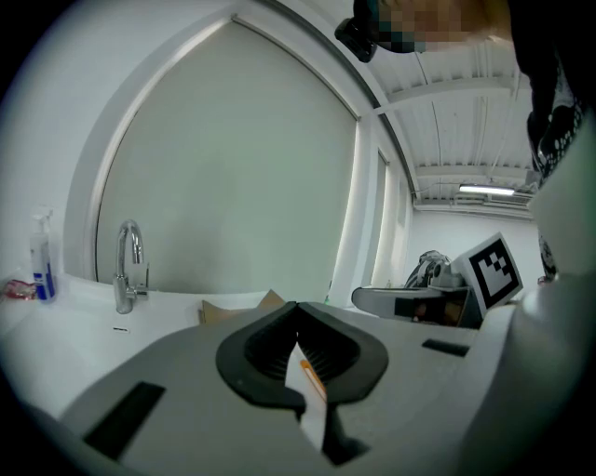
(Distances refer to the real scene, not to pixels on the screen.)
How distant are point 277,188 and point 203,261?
0.519 meters

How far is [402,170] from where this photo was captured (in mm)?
1983

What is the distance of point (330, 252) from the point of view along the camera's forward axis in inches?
44.15

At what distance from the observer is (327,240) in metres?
1.076

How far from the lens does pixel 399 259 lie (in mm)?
2239

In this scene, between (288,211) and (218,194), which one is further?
(288,211)

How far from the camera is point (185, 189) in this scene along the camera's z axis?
0.463 metres

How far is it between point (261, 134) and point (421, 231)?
3807 millimetres

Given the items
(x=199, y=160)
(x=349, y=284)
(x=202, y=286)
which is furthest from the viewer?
(x=349, y=284)

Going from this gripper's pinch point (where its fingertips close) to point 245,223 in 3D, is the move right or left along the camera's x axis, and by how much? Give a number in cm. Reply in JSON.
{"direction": "left", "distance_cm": 26.4}

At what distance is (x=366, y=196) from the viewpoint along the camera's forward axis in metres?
1.096

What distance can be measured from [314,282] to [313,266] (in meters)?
0.137

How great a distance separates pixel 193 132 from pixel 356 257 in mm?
1298

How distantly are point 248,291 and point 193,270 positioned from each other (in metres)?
0.303

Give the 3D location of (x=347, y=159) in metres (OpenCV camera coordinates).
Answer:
(0.444, -0.696, 1.131)

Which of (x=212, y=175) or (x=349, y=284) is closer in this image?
(x=212, y=175)

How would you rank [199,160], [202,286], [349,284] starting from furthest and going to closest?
[349,284] > [202,286] > [199,160]

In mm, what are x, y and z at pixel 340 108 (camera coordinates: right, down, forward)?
(388, -1191, 1001)

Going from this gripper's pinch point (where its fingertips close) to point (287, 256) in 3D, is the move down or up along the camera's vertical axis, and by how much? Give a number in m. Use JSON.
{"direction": "down", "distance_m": 0.066}

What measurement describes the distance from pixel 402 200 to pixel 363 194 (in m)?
1.698

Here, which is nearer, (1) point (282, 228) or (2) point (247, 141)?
(2) point (247, 141)

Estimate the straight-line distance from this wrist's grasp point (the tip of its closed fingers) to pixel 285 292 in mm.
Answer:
829

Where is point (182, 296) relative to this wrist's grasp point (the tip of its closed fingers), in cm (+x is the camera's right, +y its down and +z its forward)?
(-37.7, 13.8, 24.6)

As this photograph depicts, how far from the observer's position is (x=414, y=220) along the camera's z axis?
2.842m

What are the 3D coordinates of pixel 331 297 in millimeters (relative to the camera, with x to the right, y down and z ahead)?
(303, 556, 1190)

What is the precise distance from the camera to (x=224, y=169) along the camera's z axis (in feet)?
1.811

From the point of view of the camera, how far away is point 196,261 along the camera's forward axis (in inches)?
20.73
